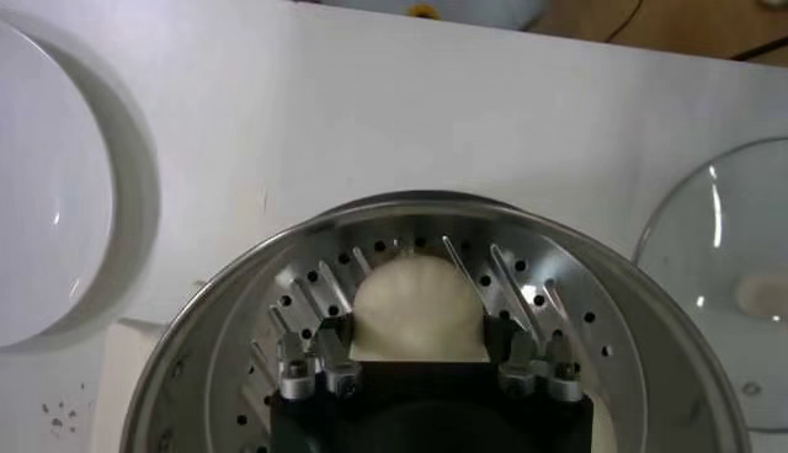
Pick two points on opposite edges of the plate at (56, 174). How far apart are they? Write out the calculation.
True span ≈ 23.9 cm
Edge pixels: (56, 64), (56, 321)
Span in pixels = 321 - 64 = 257 px
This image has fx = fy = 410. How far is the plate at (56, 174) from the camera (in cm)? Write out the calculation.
Depth = focal length × true span / span in pixels = 410 × 23.9 / 257 = 38.1 cm
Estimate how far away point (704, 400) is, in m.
0.193
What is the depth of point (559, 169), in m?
0.389
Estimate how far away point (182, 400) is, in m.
0.226
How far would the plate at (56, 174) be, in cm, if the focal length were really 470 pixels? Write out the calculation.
Depth = focal length × true span / span in pixels = 470 × 23.9 / 257 = 43.7 cm
